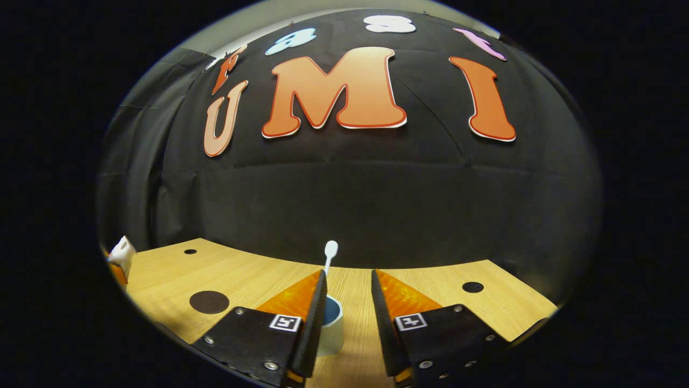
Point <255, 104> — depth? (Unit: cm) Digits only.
39.4
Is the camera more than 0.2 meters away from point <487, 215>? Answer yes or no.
yes
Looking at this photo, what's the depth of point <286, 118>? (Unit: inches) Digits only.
14.9
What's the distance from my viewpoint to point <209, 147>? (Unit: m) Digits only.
0.471
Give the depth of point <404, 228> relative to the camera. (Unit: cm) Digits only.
36.7
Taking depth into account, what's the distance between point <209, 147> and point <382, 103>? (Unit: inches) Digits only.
24.3
